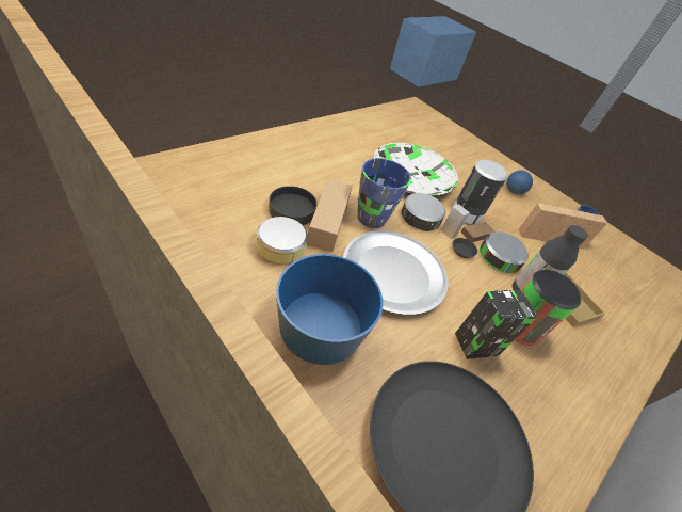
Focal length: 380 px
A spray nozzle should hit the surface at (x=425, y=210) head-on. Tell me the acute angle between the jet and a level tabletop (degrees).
89
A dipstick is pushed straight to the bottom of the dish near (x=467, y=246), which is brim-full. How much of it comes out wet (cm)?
0.8
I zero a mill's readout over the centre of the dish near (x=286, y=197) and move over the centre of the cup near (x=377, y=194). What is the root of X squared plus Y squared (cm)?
15.8
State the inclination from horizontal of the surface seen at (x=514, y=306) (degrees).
0
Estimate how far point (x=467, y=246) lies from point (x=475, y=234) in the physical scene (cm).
3.6
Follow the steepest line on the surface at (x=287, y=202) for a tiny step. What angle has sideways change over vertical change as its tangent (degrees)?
90
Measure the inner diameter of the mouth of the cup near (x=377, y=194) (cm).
8.5
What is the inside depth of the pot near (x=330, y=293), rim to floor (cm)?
7.8
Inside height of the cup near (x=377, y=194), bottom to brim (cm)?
10.4
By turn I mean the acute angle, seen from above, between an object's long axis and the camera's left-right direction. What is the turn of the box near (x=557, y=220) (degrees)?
4
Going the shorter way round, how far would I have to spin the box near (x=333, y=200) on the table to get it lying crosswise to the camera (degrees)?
79
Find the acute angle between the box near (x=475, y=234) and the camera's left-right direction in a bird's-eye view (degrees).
27
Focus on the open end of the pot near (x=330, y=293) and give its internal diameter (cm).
13.8
